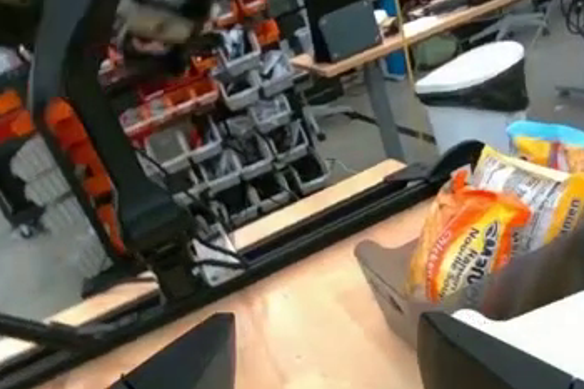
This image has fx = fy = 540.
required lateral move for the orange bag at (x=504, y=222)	right
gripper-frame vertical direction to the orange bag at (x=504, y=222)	down
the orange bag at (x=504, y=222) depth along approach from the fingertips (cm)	30
